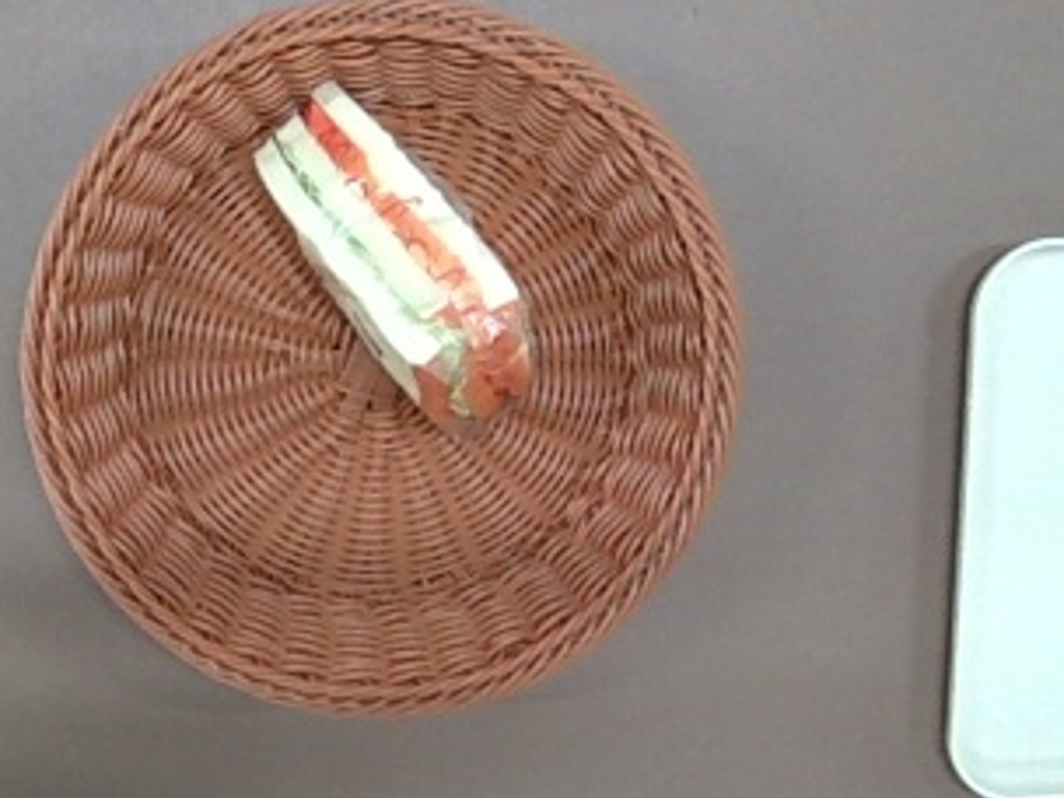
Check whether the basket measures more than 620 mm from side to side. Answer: No.
